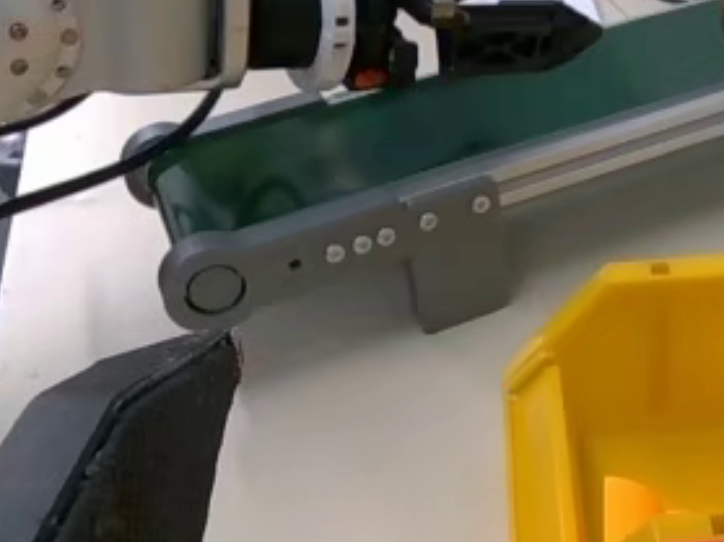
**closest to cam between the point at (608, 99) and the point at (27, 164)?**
point at (608, 99)

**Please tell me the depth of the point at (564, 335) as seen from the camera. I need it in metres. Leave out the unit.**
0.341

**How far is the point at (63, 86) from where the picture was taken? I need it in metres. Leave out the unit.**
0.356

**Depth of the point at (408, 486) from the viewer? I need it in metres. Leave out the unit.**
0.372

